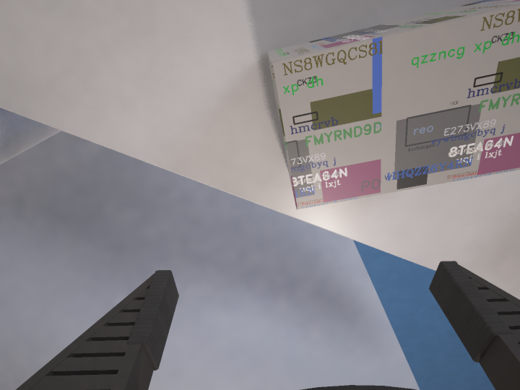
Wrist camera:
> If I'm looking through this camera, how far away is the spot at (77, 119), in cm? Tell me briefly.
Close to 22.3 cm.
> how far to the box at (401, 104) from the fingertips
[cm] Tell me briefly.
11.7 cm in a straight line.
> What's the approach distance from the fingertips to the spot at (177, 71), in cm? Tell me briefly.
Still 15.0 cm.
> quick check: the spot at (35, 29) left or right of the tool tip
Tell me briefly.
Left for the spot at (35, 29).
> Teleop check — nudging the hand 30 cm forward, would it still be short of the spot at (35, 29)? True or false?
false
